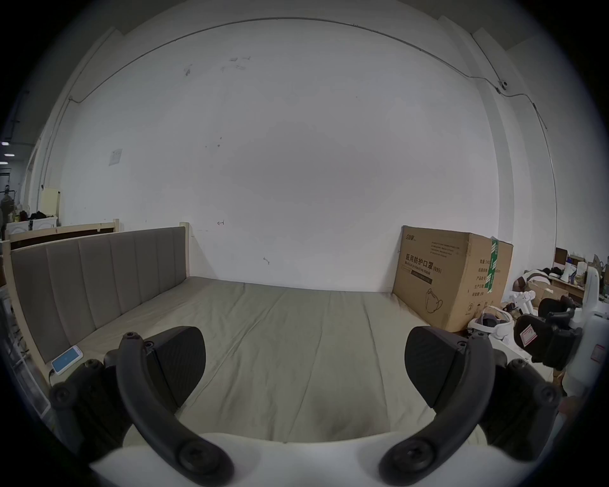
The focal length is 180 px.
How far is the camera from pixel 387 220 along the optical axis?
1.17 metres

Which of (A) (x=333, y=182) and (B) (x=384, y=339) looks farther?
(A) (x=333, y=182)

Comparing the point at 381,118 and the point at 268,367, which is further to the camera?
the point at 381,118

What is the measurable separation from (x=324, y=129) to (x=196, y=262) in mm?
1292

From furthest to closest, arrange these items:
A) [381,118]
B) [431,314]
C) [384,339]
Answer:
[381,118]
[431,314]
[384,339]

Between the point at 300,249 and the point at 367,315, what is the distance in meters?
0.58

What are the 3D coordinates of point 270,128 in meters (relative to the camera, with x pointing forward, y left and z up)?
(1.051, 0.234, 0.791)

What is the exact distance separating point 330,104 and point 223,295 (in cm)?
145.4

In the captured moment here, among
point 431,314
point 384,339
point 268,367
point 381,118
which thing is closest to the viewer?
point 268,367

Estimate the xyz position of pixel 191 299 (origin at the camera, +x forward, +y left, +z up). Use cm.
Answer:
(80.5, 60.0, -29.0)

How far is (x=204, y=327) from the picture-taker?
59.7 centimetres

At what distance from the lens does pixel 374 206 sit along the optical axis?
1151 mm

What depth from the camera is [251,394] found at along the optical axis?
0.34 m

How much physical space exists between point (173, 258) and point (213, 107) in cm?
114.5

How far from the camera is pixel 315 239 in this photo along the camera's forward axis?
116.2 centimetres

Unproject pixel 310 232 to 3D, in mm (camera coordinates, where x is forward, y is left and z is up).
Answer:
(1155, -34, 74)

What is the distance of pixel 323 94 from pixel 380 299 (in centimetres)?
149.9

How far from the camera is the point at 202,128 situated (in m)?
1.02

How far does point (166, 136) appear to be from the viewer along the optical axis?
3.291 ft

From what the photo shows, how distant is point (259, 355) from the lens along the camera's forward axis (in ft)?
1.67

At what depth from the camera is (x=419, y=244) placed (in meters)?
0.97

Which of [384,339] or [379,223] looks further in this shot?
[379,223]

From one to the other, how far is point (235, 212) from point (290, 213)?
1.199ft
